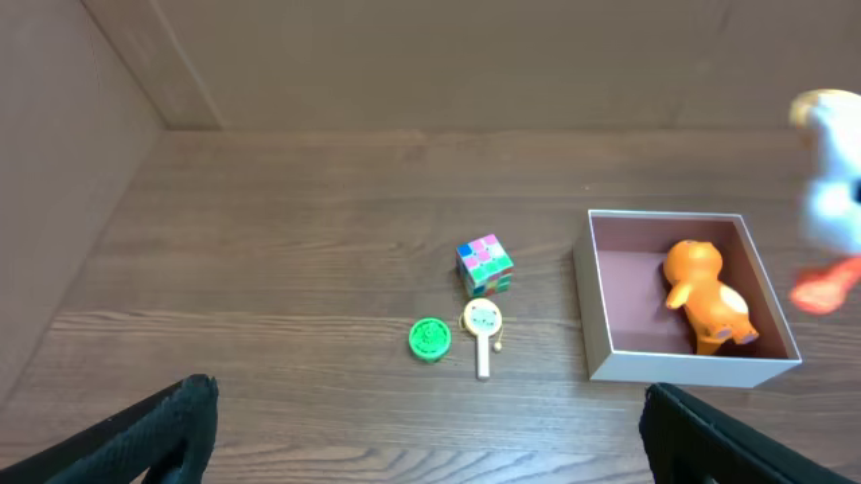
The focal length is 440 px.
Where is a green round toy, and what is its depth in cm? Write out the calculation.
Pixel: (428, 334)
Edge pixels: (415, 324), (444, 354)
Size in the image = √((444 - 415)² + (354 - 324)²) = 42 px
Physical size ≈ 5.2 cm
Distance from the camera = focal length × physical size / size in the image = 440 × 5.2 / 42 = 54.5 cm
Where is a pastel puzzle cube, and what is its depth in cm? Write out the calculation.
Pixel: (486, 266)
Edge pixels: (475, 241), (496, 292)
Size in the image = √((496 - 475)² + (292 - 241)²) = 55 px
Physical size ≈ 7.3 cm
Distance from the camera = focal length × physical size / size in the image = 440 × 7.3 / 55 = 58.4 cm
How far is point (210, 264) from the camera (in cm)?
63.9
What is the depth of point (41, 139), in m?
0.568
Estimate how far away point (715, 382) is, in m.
0.494
